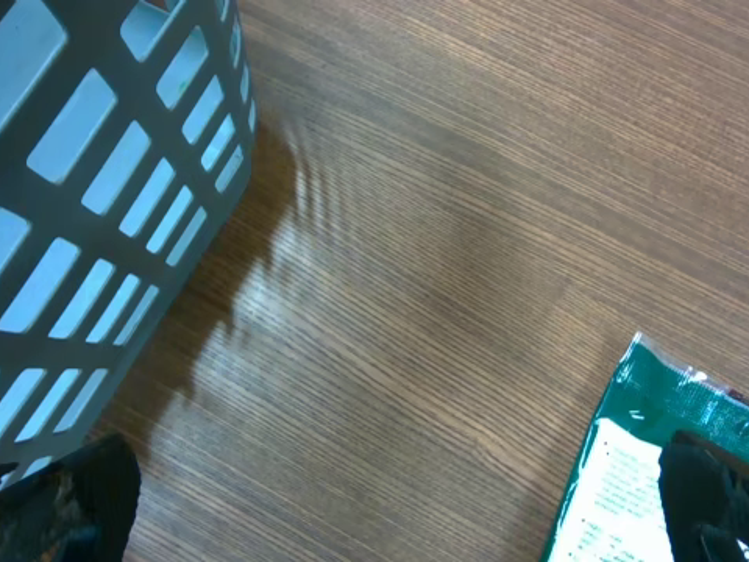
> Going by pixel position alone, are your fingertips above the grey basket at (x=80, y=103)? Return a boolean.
False
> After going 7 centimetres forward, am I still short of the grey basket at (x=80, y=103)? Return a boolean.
False
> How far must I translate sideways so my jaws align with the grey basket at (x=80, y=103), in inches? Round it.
3 inches to the left
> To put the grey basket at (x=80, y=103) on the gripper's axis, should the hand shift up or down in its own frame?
Up
